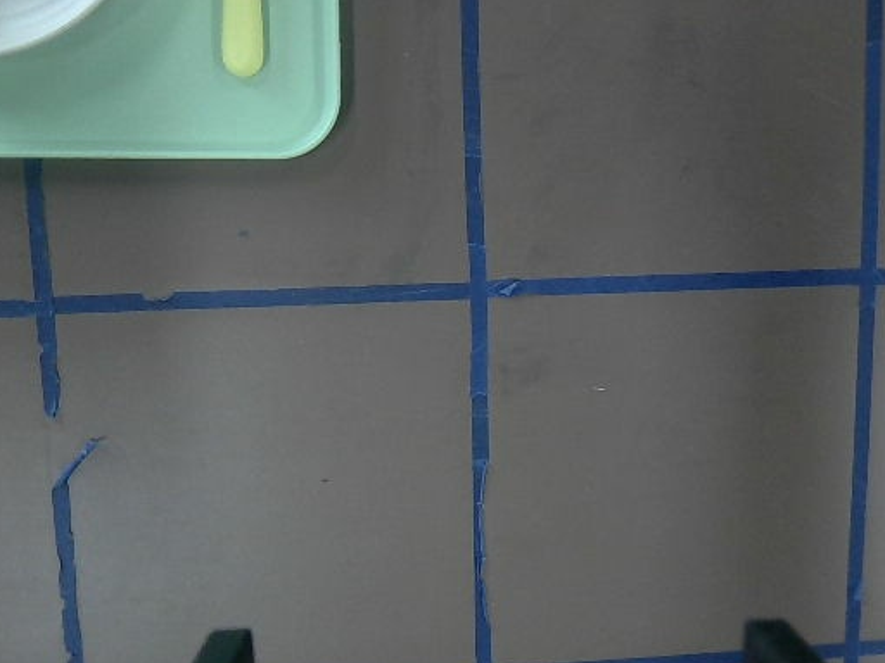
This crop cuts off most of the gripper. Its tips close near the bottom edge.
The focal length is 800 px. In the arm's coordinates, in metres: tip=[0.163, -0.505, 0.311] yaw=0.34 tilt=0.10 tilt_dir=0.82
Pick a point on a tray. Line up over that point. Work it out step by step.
Tray: pixel (132, 83)
Spot straight below the gripper: (413, 422)
Gap right in the picture ≈ -0.150 m
Gap up in the picture ≈ 0.195 m
Picture right, in the arm's axes = (cos(yaw), sin(yaw)) = (cos(0.34), sin(0.34)) = (0.943, 0.333)
Picture up, in the arm's axes = (-sin(yaw), cos(yaw)) = (-0.333, 0.943)
Move = gap right × picture right + gap up × picture up = -0.150 × (0.943, 0.333) + 0.195 × (-0.333, 0.943) = (-0.206, 0.134) m
New position = tip + move = (0.163, -0.505) + (-0.206, 0.134) = (-0.043, -0.371) m
Distance to move = √((-0.206)² + 0.134²) = 0.246 m
Lined up already (within 0.02 m)? 0.246 ≥ 0.02, so no
